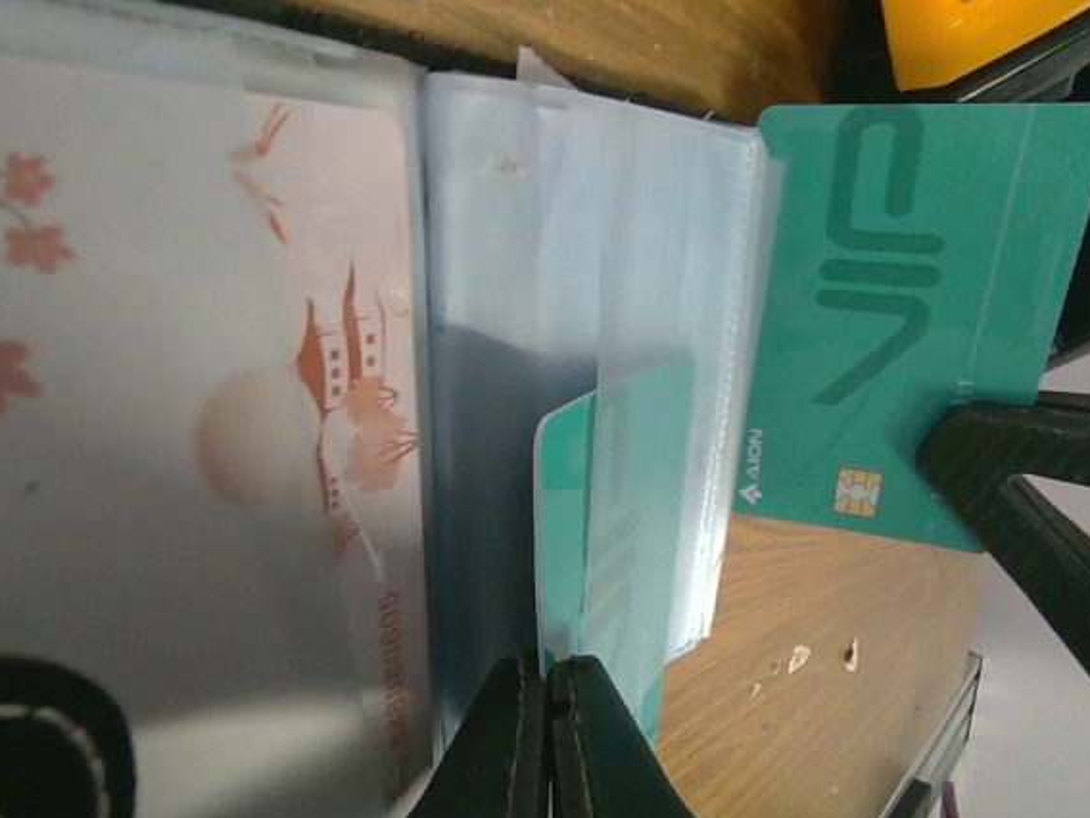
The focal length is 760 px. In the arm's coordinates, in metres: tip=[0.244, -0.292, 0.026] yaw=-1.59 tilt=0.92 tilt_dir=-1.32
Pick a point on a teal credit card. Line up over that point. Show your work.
Teal credit card: at (933, 217)
Where the gripper would land: (504, 686)
Gap right in the image ≈ 0.082 m
Gap up in the image ≈ 0.062 m
Image right, in the arm's axes = (cos(yaw), sin(yaw)) = (cos(-1.59), sin(-1.59)) = (-0.019, -1.000)
Image up, in the arm's axes = (-sin(yaw), cos(yaw)) = (1.000, -0.019)
Move = gap right × image right + gap up × image up = 0.082 × (-0.019, -1.000) + 0.062 × (1.000, -0.019) = (0.060, -0.083) m
Goal = tip + move = (0.244, -0.292) + (0.060, -0.083) = (0.304, -0.375) m
Distance to move = √(0.060² + (-0.083)²) = 0.102 m
Lined up to begin with (within 0.02 m)? 0.102 ≥ 0.02, so no
